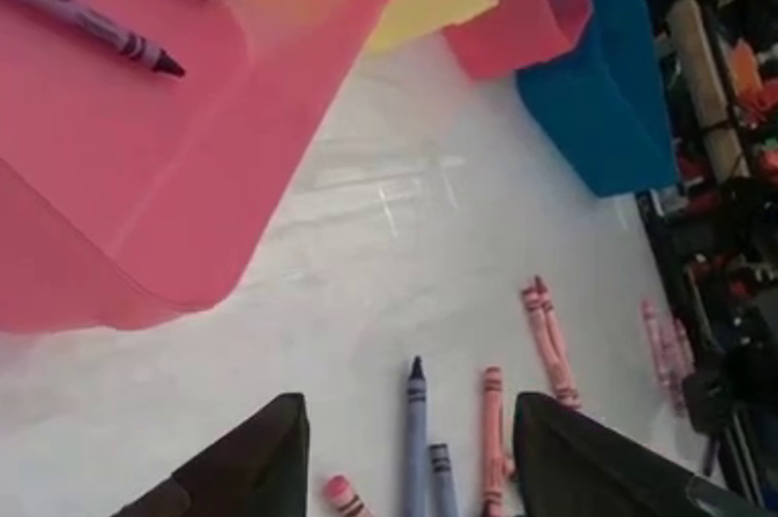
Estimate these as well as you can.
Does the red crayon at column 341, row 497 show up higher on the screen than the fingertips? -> No.
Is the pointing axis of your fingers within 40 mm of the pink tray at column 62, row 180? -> No.
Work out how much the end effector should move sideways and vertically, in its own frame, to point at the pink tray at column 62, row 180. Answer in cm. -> The gripper should go 9.3 cm left and 2.6 cm up.
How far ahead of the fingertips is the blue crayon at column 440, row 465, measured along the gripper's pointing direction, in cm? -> 16.1 cm ahead.
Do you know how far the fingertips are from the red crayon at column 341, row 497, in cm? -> Close to 14.5 cm.
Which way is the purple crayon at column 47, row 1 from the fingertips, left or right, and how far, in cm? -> That's 9.9 cm left.
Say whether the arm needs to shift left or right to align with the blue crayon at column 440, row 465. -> Right.
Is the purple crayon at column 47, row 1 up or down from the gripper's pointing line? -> The gripper should go up.
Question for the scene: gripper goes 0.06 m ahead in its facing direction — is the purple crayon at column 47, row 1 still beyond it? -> Yes.
